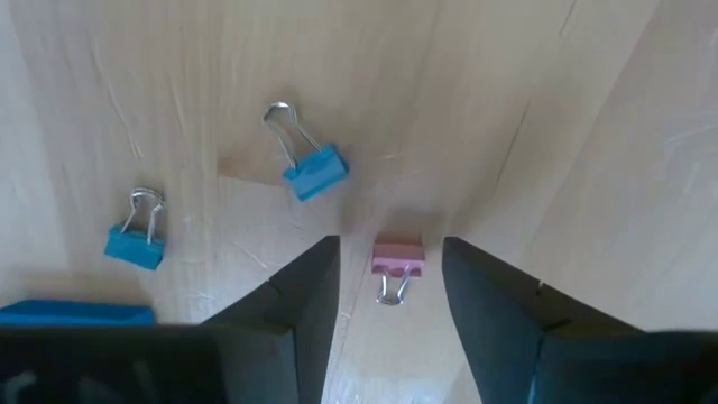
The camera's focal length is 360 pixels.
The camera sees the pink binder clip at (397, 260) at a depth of 4in.
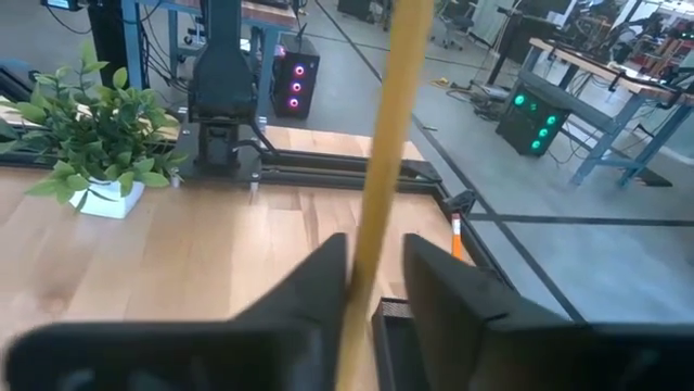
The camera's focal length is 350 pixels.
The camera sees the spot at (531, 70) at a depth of 138in.
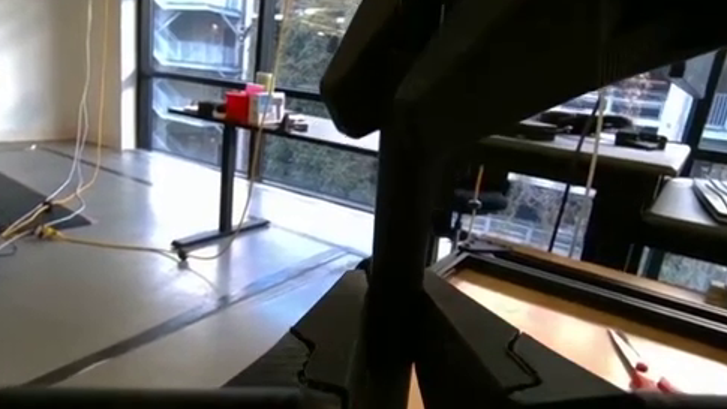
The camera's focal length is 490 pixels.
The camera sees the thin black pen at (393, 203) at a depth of 3in.
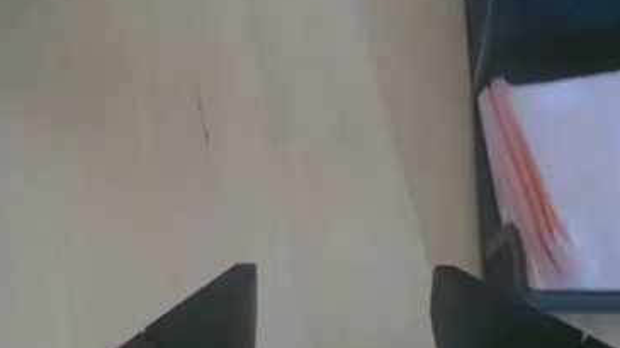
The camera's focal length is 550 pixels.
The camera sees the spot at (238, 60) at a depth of 10in.
